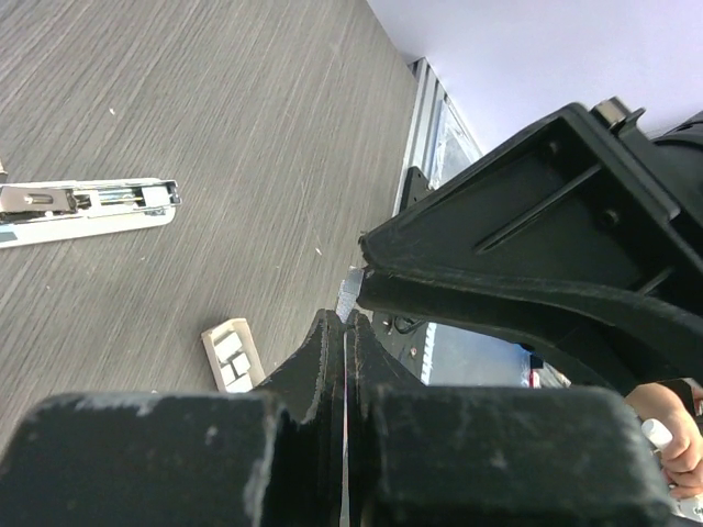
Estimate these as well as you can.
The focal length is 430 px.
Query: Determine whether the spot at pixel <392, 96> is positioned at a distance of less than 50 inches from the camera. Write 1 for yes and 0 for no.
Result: 1
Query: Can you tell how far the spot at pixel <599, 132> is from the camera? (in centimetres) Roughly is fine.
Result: 14
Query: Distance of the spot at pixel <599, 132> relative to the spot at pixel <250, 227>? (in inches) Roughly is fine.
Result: 10
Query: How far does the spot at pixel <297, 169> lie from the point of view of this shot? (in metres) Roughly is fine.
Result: 0.39
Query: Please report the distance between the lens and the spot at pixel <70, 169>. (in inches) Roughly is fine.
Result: 9
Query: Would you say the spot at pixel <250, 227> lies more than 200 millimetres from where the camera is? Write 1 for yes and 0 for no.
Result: 1
